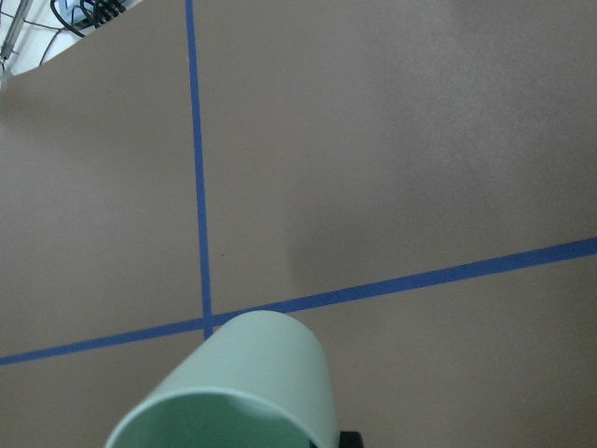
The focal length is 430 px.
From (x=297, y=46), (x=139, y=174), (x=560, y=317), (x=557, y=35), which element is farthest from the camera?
(x=139, y=174)

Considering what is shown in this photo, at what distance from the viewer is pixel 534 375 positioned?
0.264 m

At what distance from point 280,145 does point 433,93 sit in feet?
0.443

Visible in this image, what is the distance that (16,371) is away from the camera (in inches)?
19.29

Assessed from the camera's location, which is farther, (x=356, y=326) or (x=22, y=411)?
(x=22, y=411)

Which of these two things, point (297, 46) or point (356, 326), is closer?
point (356, 326)

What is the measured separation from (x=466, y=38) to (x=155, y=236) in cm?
33.0

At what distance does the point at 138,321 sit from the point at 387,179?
0.274 m

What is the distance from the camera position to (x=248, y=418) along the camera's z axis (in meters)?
0.178

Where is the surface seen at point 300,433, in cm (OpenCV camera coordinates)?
(0.1, 8.6, 17.5)

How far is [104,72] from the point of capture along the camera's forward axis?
0.525m

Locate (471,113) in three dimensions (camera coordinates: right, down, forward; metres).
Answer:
(0.126, -0.079, 0.313)

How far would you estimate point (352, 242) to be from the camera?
33.5 centimetres

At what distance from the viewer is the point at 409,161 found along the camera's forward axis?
1.071 ft

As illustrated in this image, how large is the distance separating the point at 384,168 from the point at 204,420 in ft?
0.750

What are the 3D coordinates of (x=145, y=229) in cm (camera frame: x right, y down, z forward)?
(-15.6, 0.7, 44.0)

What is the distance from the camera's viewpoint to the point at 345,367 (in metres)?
0.319

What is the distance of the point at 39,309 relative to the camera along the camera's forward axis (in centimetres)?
49.3

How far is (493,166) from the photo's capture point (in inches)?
11.75

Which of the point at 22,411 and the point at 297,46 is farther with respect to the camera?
the point at 22,411

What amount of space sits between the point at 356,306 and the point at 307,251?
61 millimetres

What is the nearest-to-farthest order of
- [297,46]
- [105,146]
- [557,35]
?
1. [557,35]
2. [297,46]
3. [105,146]

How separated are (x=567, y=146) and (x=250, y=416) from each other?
0.256m
